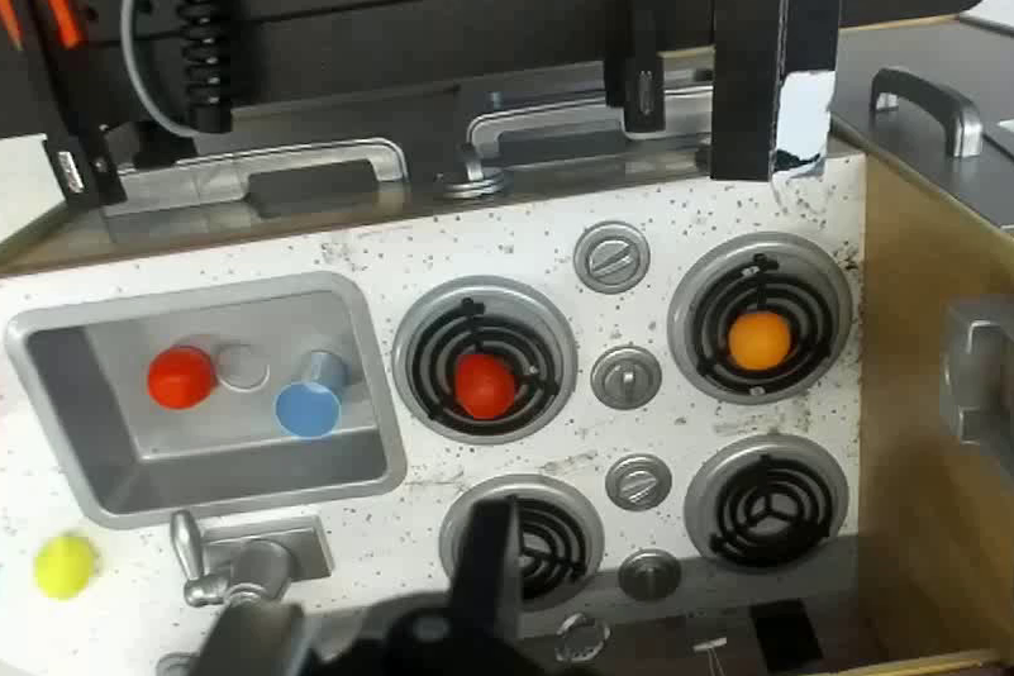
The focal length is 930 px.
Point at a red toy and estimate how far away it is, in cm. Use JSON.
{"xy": [485, 385], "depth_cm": 65.2}
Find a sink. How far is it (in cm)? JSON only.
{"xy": [223, 479], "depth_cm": 74.5}
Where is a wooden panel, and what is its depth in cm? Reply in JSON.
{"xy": [907, 425], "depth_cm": 61.6}
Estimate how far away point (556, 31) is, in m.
0.441
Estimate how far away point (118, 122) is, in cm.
44.9
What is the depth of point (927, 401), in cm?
57.5
